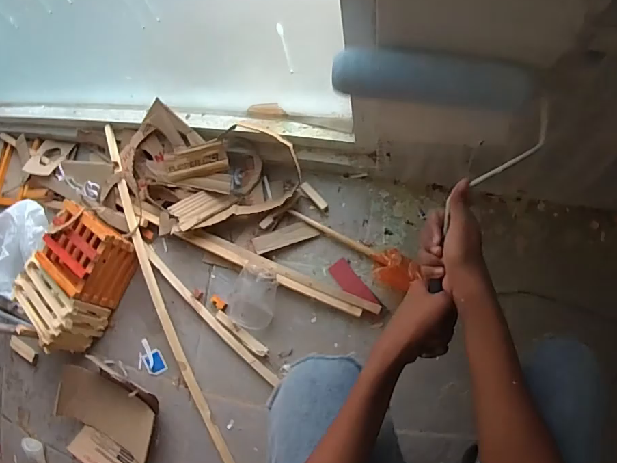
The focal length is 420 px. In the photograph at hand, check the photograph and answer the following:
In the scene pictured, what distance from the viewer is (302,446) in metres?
0.461

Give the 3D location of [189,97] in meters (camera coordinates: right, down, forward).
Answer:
(-0.252, -0.272, 0.813)

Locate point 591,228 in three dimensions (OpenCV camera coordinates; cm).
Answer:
(61.1, 0.4, 76.0)

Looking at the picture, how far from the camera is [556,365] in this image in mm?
392

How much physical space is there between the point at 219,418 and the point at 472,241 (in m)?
0.647

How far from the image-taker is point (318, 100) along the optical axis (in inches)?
30.39

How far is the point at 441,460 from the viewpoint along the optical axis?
716 millimetres

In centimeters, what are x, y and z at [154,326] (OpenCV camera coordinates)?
(-34.4, 21.3, 87.1)

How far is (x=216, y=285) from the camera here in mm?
866

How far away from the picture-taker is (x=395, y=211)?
2.770 ft

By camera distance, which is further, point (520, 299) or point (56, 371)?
point (56, 371)

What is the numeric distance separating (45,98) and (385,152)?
908 mm

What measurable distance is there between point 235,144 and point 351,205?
289 millimetres

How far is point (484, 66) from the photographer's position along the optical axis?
16.30 inches

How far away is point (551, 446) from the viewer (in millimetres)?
327

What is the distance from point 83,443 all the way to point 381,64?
3.206 ft

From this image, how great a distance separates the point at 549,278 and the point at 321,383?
21.84 inches

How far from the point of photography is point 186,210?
85.8cm

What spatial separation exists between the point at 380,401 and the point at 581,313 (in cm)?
59.4
